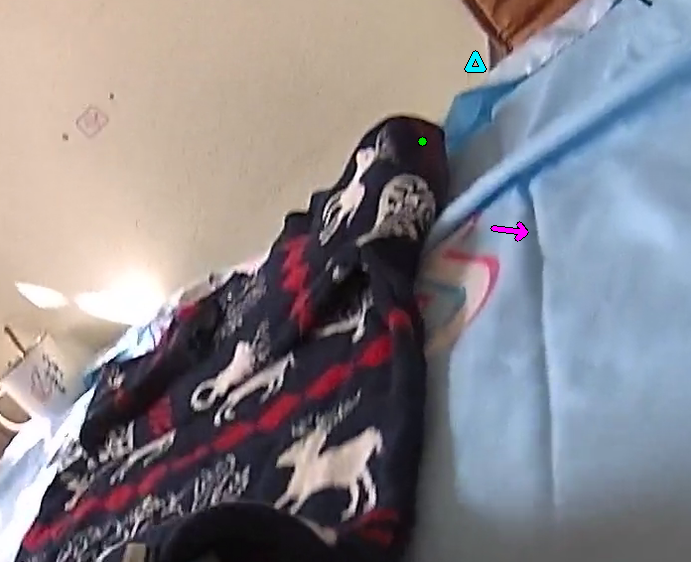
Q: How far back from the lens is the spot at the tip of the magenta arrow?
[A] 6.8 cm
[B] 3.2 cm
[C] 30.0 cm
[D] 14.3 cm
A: C
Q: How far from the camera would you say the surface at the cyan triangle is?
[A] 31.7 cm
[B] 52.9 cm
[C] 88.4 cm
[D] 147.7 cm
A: B
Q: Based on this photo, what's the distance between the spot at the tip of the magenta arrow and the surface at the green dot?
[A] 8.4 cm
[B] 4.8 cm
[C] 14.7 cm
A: C
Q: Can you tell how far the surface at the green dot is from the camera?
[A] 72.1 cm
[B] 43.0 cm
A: B
